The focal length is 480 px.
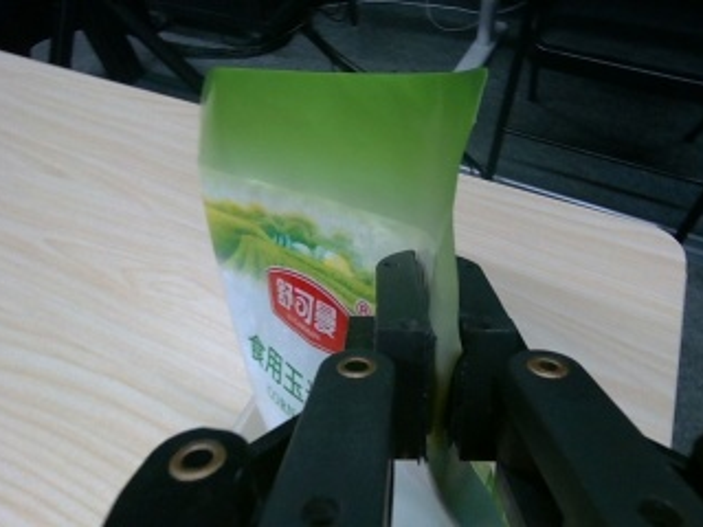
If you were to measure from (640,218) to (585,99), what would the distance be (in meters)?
0.448

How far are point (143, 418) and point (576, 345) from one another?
9.92 inches

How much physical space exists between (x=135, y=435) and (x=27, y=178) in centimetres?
25.3

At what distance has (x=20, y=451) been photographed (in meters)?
0.269

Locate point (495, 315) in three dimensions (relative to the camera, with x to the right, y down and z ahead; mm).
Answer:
(25, 9, 82)

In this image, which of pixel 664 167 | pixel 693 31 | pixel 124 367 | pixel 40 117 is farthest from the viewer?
pixel 664 167

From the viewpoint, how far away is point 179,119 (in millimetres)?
429

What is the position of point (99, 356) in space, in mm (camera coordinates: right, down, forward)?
(-152, 57, 298)

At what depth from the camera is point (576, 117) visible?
130.5 centimetres

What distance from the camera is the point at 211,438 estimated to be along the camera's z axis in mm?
62

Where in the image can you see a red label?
(306, 308)

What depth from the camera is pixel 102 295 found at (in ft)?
1.066

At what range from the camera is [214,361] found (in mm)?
289

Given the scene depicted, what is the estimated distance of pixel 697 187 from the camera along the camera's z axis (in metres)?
1.127

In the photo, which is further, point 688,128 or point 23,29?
point 23,29

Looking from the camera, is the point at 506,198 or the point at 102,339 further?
the point at 506,198

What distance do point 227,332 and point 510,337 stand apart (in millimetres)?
246

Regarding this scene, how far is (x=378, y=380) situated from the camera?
0.227ft
